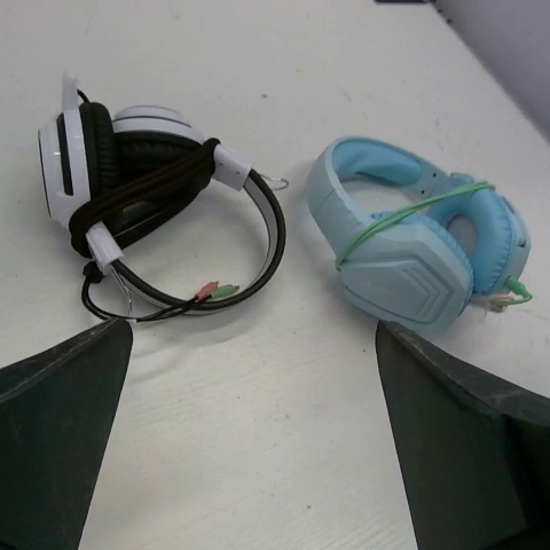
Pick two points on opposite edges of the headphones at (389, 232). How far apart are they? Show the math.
Actual size ≈ 18.9 cm
Edges: (308, 201), (522, 285)
Size in pixels = √((522 - 308)² + (285 - 201)²) = 230 px
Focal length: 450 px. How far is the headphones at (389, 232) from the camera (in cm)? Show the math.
Distance = focal length · actual size / size in pixels = 450 · 18.9 / 230 = 37.0 cm
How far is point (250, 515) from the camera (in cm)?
31.4
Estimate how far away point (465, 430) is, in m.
0.080
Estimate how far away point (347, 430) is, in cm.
36.1
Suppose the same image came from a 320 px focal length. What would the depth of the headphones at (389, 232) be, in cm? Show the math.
Distance = focal length · actual size / size in pixels = 320 · 18.9 / 230 = 26.3 cm
